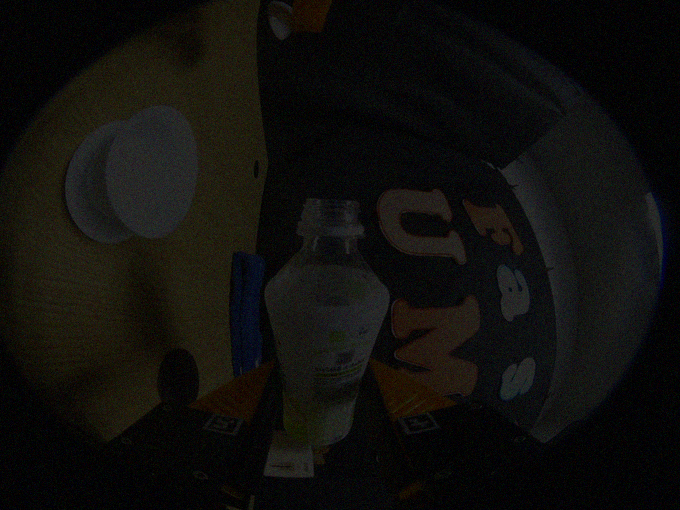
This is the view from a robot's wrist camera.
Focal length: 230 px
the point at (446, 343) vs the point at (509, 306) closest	The point at (446, 343).
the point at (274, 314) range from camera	88 mm.
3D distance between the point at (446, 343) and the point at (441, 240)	392 mm.
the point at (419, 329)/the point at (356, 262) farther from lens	The point at (419, 329).
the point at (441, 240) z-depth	754 mm.
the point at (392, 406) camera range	77 mm.
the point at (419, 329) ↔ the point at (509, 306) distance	476 mm.
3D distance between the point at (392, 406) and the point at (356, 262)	75 mm.
